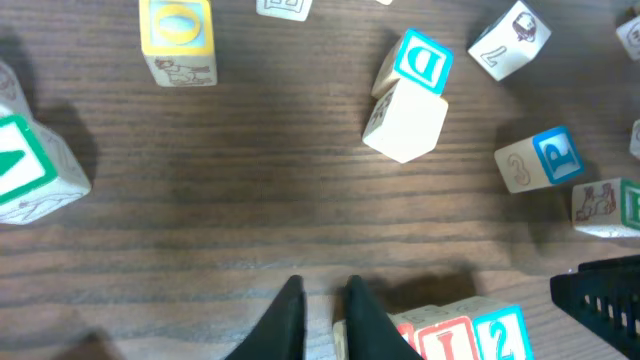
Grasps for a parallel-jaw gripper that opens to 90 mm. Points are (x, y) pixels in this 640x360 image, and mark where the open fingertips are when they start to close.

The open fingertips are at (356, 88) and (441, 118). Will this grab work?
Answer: Yes

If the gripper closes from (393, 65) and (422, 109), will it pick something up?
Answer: No

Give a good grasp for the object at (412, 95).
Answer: [[344, 90], [446, 136]]

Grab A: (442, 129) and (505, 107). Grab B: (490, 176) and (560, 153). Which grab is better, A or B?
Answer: B

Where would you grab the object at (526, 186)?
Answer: [[508, 117], [553, 206]]

